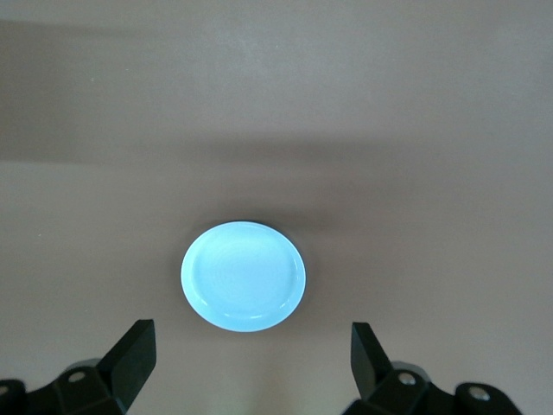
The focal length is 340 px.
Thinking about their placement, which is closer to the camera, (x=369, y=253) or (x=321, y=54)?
(x=321, y=54)

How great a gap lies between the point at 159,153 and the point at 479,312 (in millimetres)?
556

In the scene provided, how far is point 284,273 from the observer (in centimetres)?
51.5

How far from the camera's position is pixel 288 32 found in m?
0.41

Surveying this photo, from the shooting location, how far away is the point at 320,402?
1.965 ft

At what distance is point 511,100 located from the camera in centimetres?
43.8

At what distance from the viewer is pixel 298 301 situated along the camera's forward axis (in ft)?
1.70

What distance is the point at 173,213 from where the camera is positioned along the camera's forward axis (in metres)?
0.49

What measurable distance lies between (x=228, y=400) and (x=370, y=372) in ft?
1.88

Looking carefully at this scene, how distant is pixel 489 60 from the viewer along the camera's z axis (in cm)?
42.3

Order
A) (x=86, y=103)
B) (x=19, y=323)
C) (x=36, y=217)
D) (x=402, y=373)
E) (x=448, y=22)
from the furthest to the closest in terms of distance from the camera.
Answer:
(x=19, y=323) > (x=36, y=217) > (x=86, y=103) > (x=448, y=22) > (x=402, y=373)

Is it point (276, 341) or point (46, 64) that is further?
point (276, 341)

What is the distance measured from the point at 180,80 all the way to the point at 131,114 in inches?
3.17

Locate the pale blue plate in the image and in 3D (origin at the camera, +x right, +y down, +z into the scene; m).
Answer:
(243, 275), at (-0.055, 0.103, 0.517)

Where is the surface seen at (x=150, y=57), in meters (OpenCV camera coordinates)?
(-0.163, -0.193, 0.423)

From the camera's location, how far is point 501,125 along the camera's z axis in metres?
0.45

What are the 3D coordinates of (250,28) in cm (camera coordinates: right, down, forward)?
(-3.5, -22.3, 41.2)

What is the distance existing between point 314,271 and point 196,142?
0.26 metres
